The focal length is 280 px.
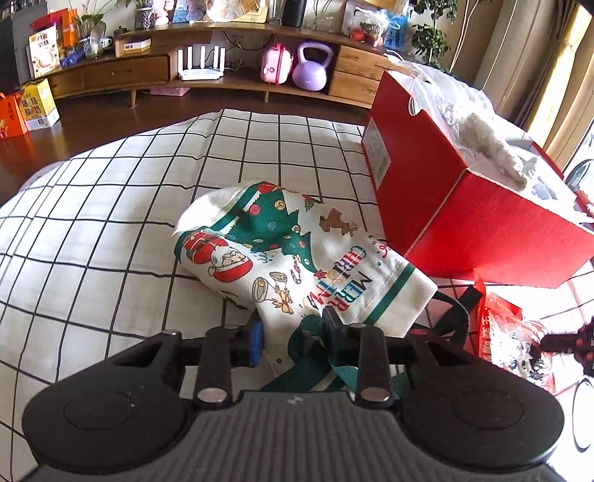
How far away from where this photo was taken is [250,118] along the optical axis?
1.092ft

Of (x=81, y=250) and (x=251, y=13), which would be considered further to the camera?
(x=251, y=13)

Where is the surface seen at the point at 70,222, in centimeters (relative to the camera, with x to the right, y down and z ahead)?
(-19.7, -2.2, 18.7)

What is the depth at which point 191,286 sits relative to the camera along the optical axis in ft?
0.585

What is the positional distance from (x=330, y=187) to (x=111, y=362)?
0.787ft

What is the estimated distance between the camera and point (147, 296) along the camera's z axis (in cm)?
16.6

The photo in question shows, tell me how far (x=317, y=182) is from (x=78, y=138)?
1.484 metres

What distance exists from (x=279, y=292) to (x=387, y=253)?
0.080m

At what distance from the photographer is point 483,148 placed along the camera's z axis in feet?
0.669

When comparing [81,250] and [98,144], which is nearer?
[81,250]

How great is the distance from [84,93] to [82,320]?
5.629ft

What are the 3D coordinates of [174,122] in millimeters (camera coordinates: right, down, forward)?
(-601, -626, 1213)

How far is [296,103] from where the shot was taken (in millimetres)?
1471

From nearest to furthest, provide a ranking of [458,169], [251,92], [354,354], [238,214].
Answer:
[354,354], [458,169], [238,214], [251,92]

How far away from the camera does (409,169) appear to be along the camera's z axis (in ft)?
0.670

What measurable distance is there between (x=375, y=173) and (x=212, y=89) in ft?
5.218

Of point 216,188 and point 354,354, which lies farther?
point 216,188

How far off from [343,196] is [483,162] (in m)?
0.138

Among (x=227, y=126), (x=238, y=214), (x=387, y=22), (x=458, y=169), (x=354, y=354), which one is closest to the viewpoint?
(x=354, y=354)

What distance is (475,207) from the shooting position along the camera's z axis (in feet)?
0.494

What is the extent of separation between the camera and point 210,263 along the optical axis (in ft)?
0.486

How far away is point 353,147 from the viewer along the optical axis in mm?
329

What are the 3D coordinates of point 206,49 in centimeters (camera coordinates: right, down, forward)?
(-48.0, -108.7, 119.5)
